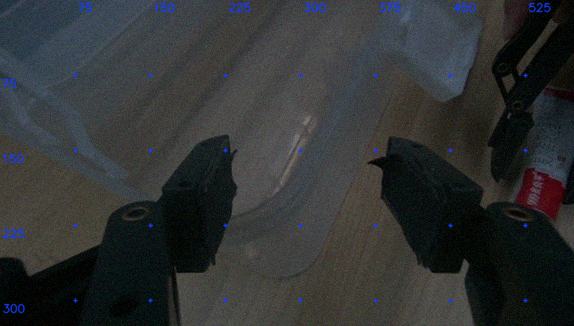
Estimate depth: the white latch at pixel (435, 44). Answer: 6.7 inches from the camera.
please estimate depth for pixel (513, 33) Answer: Its depth is about 6.2 inches.
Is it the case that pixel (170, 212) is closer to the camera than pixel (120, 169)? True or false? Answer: true
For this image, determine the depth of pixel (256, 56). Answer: Pixel (256, 56) sits about 11.9 inches away.
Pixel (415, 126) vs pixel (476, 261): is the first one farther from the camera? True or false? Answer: true
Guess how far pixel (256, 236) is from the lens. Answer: I'd say 7.9 inches.
